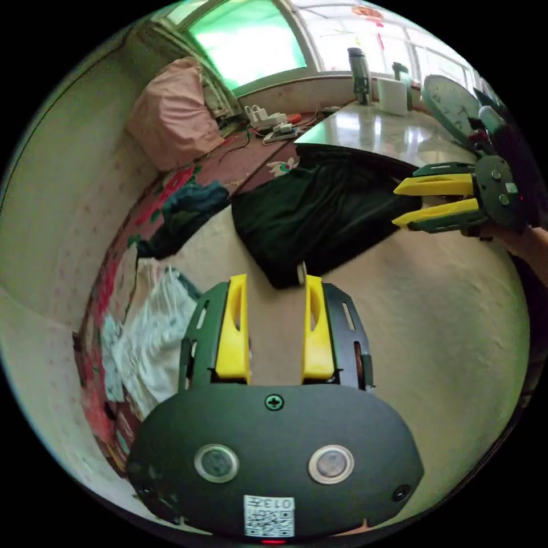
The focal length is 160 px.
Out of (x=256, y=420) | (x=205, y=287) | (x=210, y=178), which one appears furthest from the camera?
(x=210, y=178)

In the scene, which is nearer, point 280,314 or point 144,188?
point 280,314

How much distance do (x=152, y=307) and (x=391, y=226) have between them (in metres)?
0.694

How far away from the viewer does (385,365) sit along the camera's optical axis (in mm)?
242

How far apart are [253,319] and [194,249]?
0.364 m

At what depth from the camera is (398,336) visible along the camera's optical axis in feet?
0.823

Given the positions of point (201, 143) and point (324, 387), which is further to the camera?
point (201, 143)

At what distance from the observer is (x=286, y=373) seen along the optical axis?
0.991 feet

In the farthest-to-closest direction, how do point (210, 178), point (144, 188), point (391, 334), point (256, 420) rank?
1. point (144, 188)
2. point (210, 178)
3. point (391, 334)
4. point (256, 420)

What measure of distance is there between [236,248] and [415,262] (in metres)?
0.475

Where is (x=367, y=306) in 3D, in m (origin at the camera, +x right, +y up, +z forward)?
(0.186, -0.057, 0.293)

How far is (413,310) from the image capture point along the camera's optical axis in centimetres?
25.4

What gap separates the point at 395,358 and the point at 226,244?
532mm

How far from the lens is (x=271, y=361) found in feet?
1.053

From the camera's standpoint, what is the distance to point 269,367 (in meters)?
0.317

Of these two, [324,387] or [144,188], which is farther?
[144,188]

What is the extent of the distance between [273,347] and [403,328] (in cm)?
28.0

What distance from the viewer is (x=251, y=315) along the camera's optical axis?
1.225 ft

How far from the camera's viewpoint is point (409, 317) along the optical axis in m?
0.253

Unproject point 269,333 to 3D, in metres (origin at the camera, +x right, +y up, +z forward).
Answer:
(-0.016, -0.122, 0.345)

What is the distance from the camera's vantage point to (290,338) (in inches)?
12.81

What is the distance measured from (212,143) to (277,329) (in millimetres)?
1709

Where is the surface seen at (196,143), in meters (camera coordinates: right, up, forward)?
(-0.764, 1.271, 1.068)
